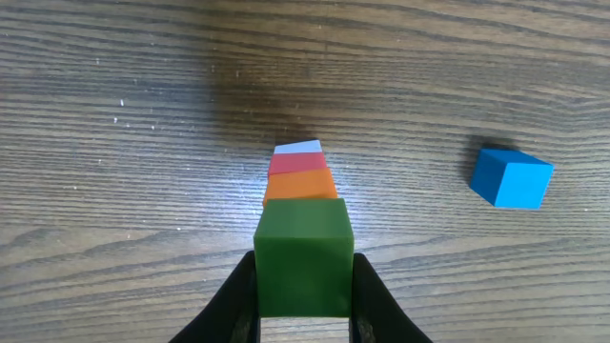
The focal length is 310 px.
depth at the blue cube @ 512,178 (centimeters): 16
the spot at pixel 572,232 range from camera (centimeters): 21
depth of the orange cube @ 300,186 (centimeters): 11
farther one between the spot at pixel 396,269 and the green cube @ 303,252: spot at pixel 396,269
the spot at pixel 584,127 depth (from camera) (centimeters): 18
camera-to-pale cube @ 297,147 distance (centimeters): 17
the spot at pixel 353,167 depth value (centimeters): 19
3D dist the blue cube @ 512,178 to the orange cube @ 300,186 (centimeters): 12
